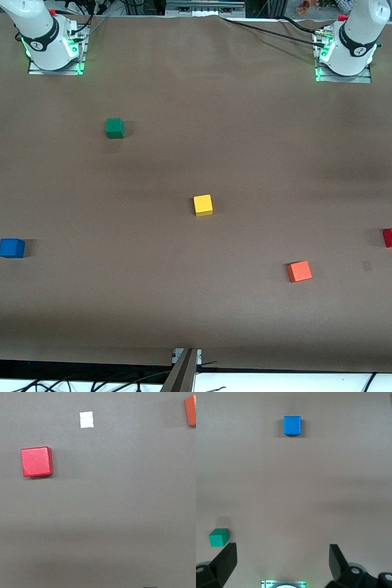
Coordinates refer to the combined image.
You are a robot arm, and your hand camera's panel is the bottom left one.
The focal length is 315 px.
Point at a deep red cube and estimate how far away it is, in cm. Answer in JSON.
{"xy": [37, 462], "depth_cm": 55.1}
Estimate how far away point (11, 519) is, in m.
0.60
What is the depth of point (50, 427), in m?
0.59
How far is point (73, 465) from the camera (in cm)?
59.4
